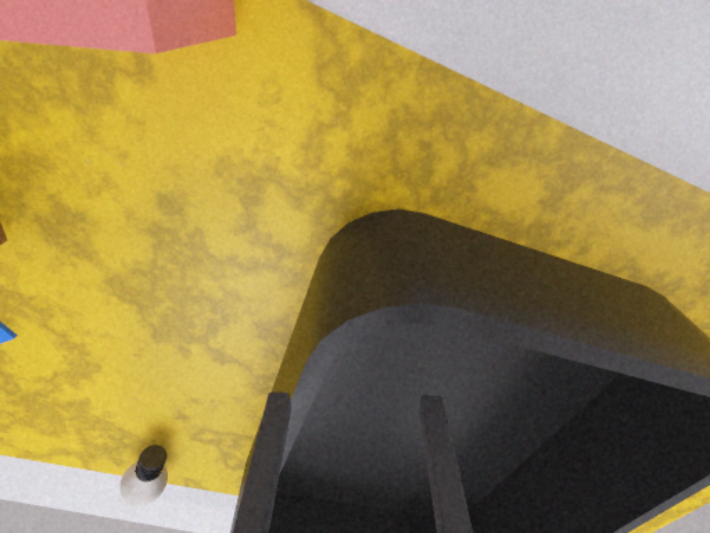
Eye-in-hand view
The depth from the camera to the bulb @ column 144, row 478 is 0.251 metres.
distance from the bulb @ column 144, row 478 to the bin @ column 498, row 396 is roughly 0.237 metres
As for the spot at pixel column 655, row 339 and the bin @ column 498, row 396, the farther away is the bin @ column 498, row 396.
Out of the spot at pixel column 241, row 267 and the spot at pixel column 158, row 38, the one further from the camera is the spot at pixel column 241, row 267.
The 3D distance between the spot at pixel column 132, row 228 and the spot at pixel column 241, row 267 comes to 0.051 metres.
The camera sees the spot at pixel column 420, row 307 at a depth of 0.115 metres.
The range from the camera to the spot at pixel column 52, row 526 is 2.038 metres.
